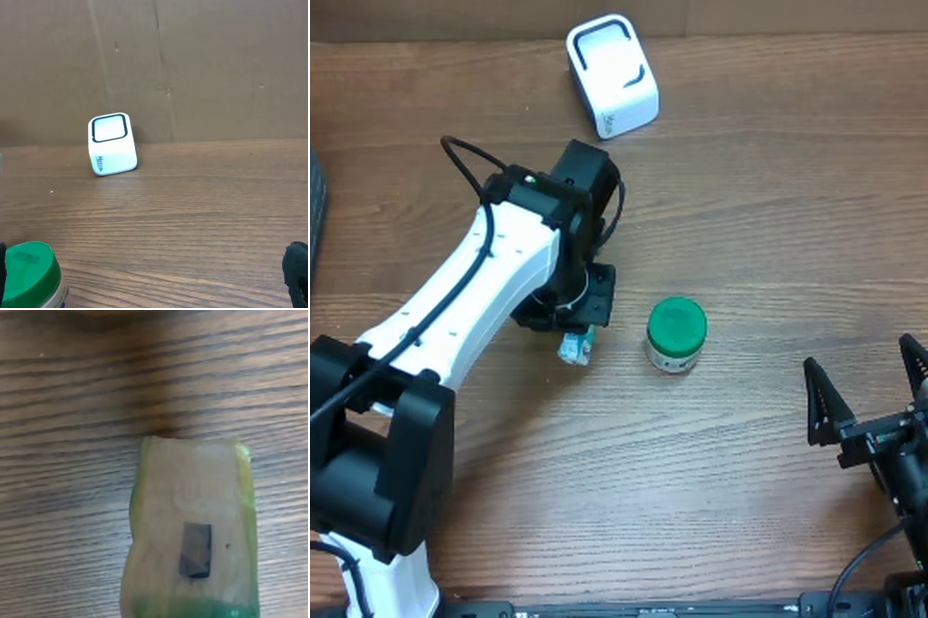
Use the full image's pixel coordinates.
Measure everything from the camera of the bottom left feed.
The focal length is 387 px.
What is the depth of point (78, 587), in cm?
17.9
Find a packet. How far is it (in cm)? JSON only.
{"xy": [190, 543], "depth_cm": 7.4}
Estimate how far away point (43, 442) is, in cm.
14.5
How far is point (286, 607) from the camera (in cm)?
19.5
